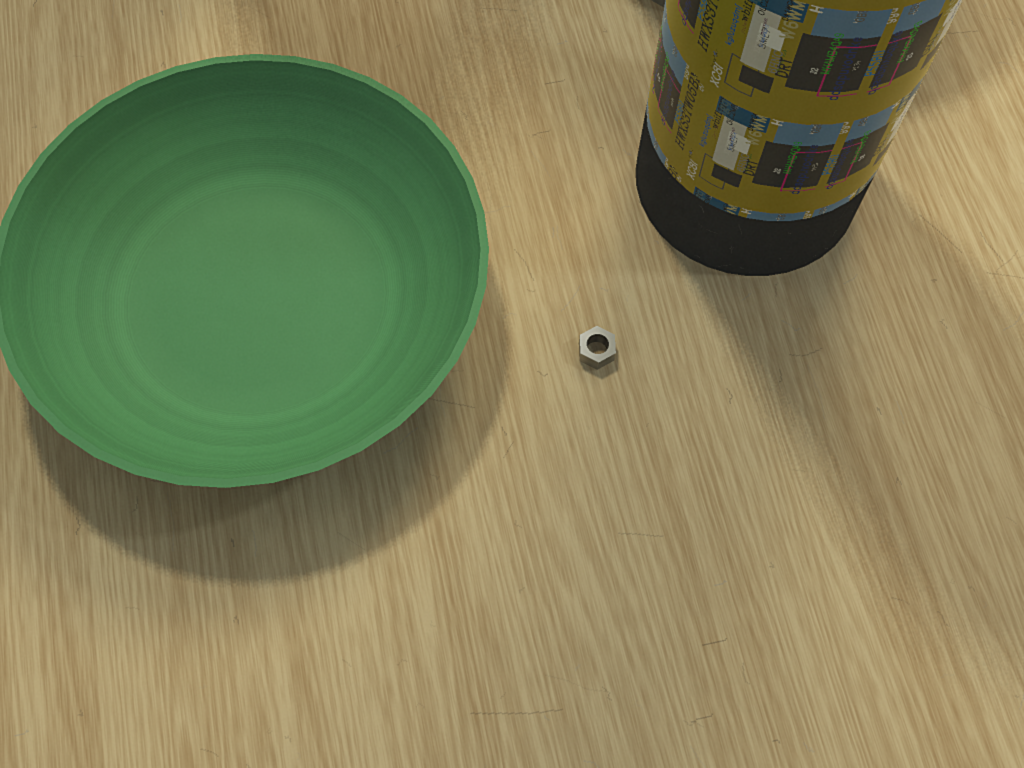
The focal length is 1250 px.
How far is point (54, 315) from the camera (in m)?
0.44
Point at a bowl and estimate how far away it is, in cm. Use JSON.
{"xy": [240, 270], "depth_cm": 46.7}
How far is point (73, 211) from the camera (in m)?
0.46
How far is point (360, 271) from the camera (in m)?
0.47
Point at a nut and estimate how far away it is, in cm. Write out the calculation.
Position in the image: (601, 338)
Opposite edges: (597, 326), (597, 369)
Apparent size = 369 − 326 = 43 px
True size ≈ 1.6 cm
Depth = focal length × true size ÷ apparent size = 1250 × 1.6 ÷ 43 = 46.5 cm
